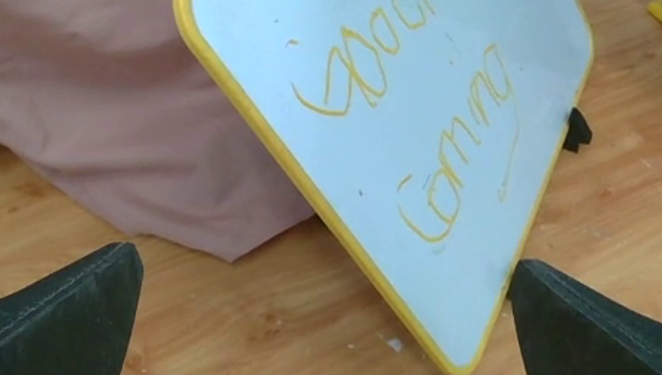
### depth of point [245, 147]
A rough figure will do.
about 48 centimetres

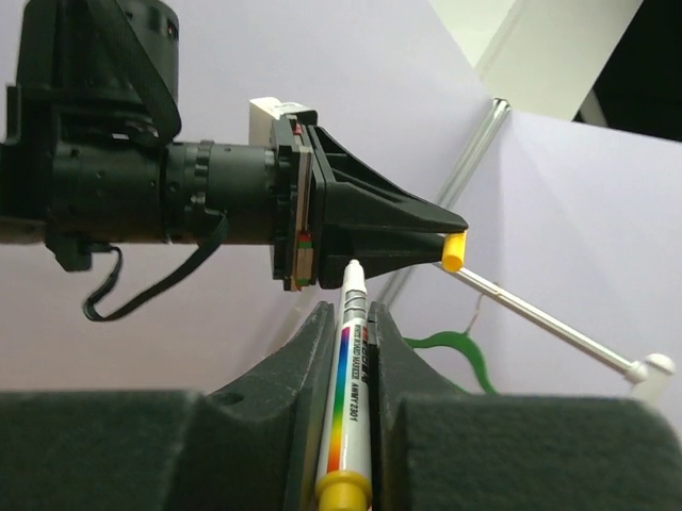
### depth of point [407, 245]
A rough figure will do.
about 25 centimetres

